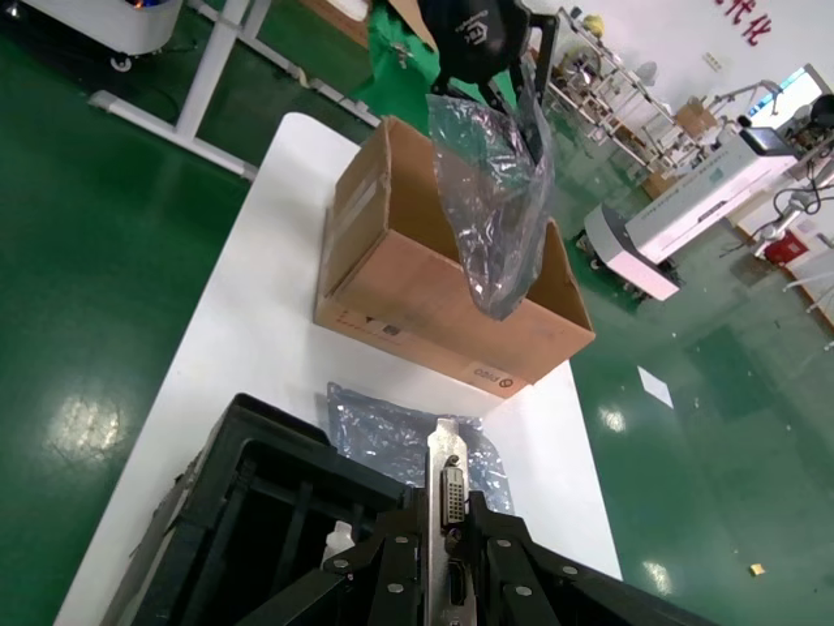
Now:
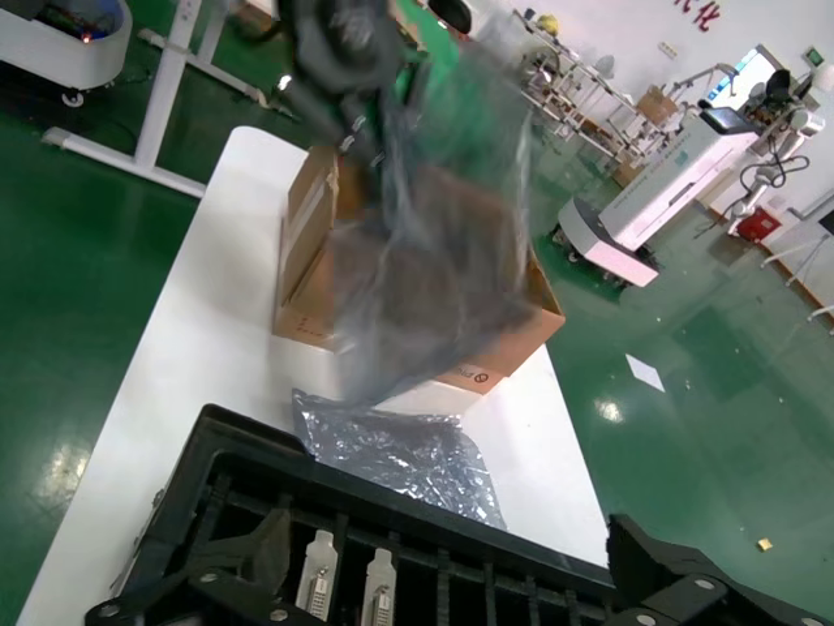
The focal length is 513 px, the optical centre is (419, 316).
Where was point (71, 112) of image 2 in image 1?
[118, 77]
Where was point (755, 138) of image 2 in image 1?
[793, 162]
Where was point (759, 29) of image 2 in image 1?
[809, 48]
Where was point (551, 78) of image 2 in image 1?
[591, 80]
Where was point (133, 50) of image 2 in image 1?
[182, 19]
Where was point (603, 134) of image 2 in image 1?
[637, 142]
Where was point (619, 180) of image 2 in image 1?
[649, 190]
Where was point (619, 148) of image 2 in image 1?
[652, 157]
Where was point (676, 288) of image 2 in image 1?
[695, 305]
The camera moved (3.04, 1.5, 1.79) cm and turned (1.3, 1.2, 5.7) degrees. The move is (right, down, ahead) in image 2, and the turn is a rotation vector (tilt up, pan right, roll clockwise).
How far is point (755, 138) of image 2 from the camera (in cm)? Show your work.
Match in image 1: (793, 162)
Lens distortion: small
Without the rotation = (793, 162) rotated by (-1.3, -1.2, -5.7) degrees = (758, 142)
Parallax in y = 142 - 138 = 4 px, too small to triangulate
Depth: about 282.5 cm
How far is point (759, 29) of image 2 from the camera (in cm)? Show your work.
Match in image 1: (809, 48)
Lens distortion: small
Without the rotation = (809, 48) rotated by (-1.3, -1.2, -5.7) degrees = (761, 31)
Parallax in x = 761 - 759 = 2 px, too small to triangulate
Depth: about 631.4 cm
